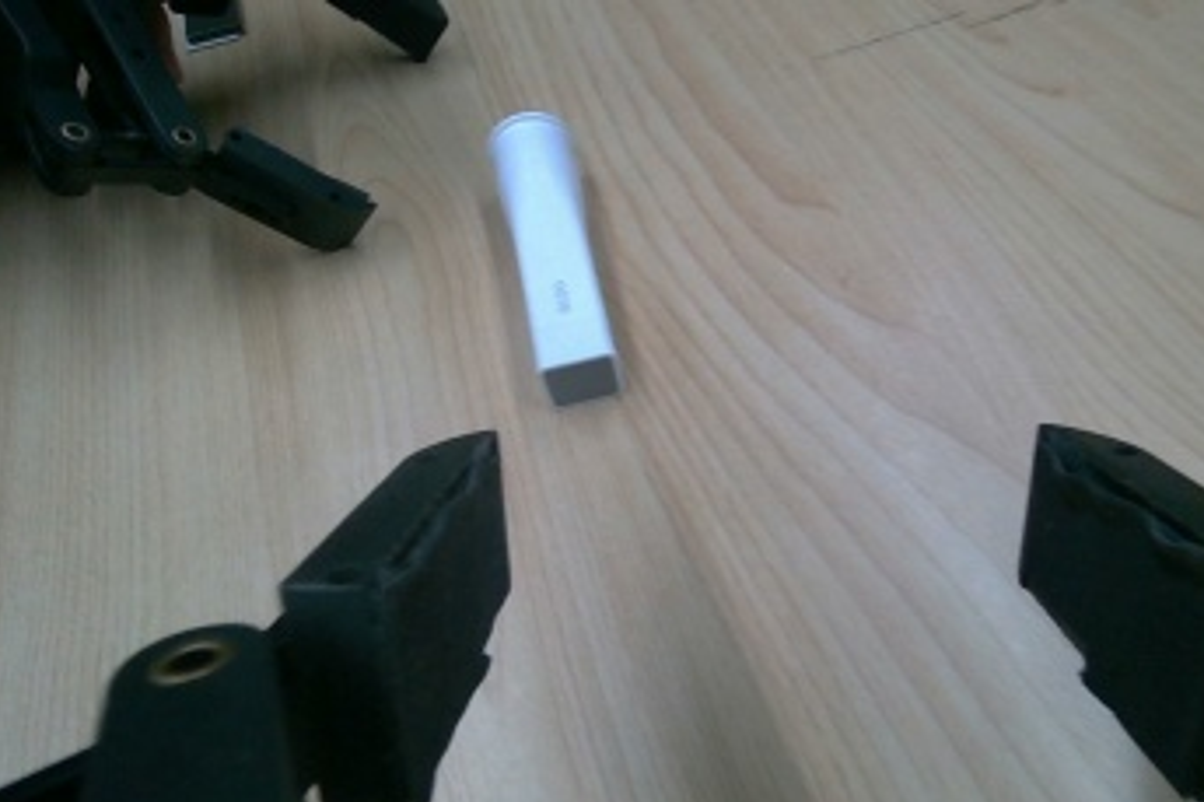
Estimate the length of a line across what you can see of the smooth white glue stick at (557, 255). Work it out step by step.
Actual span ≈ 1.9 cm
Opposite edges: (518, 264), (590, 249)
Apparent span = √((590 − 518)² + (264 − 249)²) = 74 px
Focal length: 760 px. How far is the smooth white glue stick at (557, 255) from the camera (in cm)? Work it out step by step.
Depth = focal length × actual span / apparent span = 760 × 1.9 / 74 = 19.5 cm
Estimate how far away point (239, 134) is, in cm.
20.0
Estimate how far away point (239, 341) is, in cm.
21.4
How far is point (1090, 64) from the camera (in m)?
0.265
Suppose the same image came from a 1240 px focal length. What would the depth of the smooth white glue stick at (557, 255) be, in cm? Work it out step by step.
Depth = focal length × actual span / apparent span = 1240 × 1.9 / 74 = 31.8 cm
